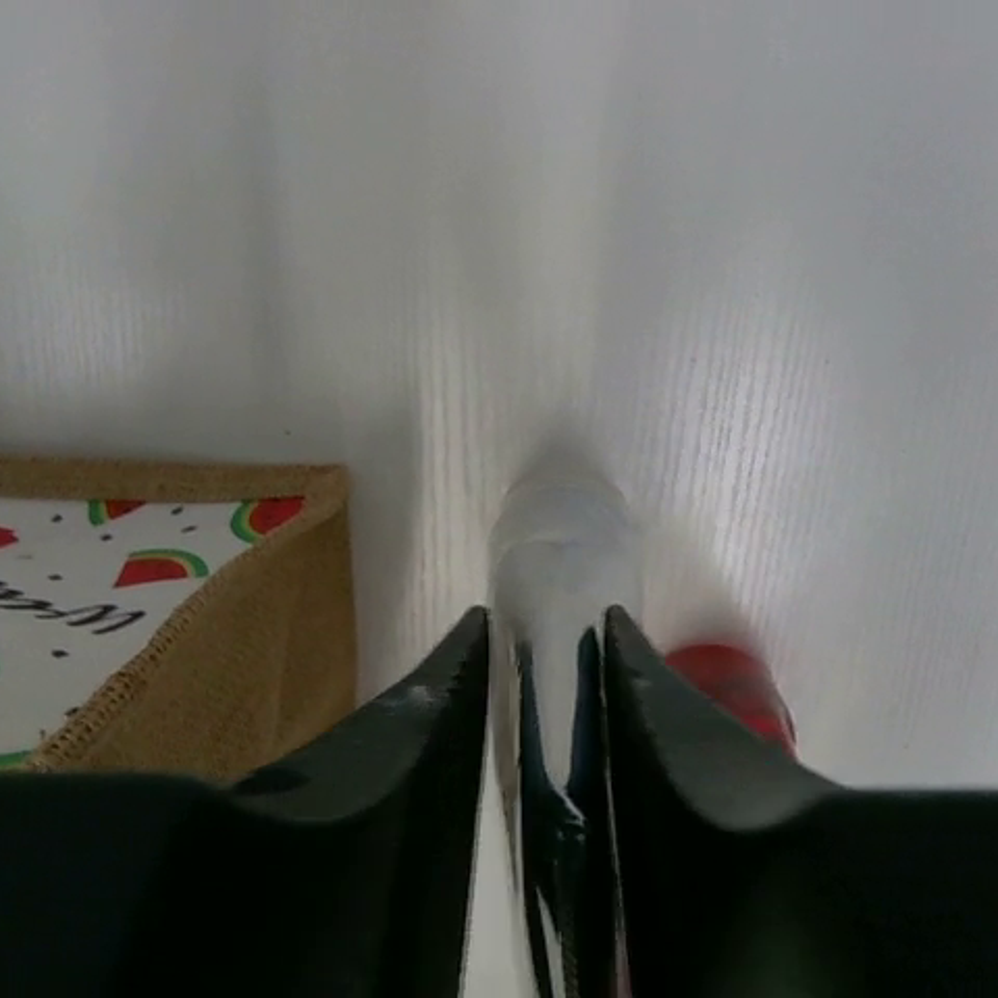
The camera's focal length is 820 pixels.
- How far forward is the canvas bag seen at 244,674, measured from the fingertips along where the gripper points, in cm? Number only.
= 1.5
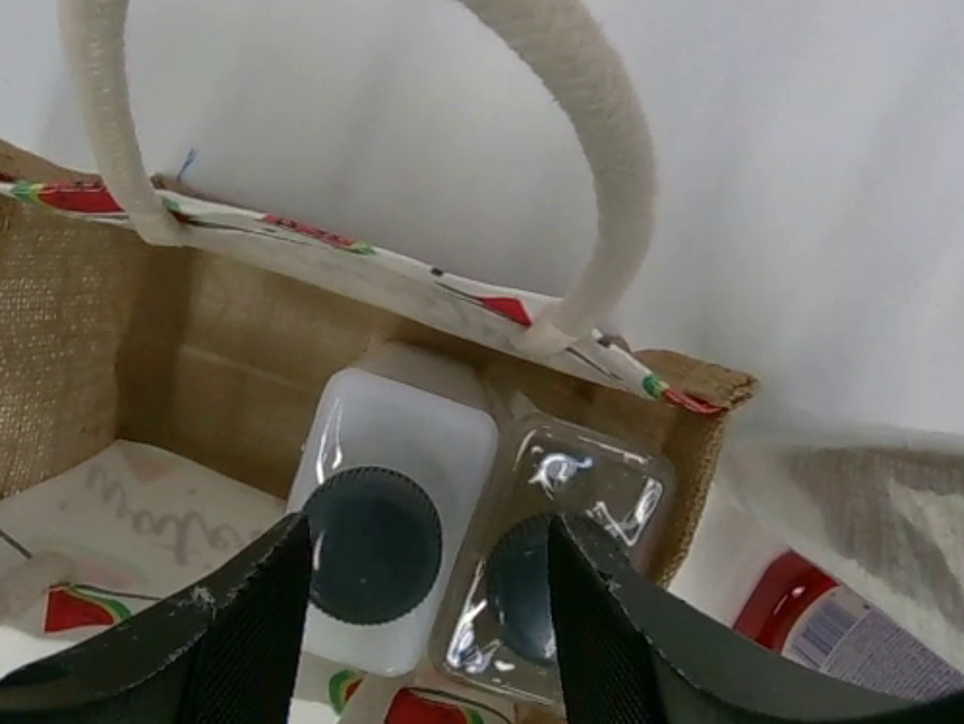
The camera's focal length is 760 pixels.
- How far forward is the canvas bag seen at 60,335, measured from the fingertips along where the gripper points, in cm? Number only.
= 10.4
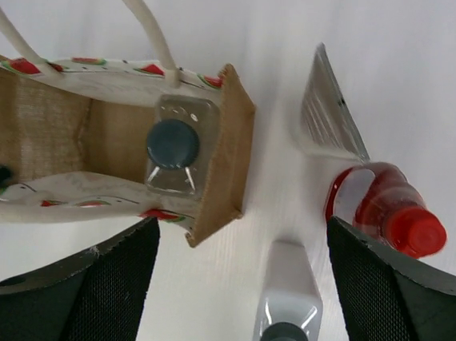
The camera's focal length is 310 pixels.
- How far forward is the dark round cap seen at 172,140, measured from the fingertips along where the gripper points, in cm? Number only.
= 7.7
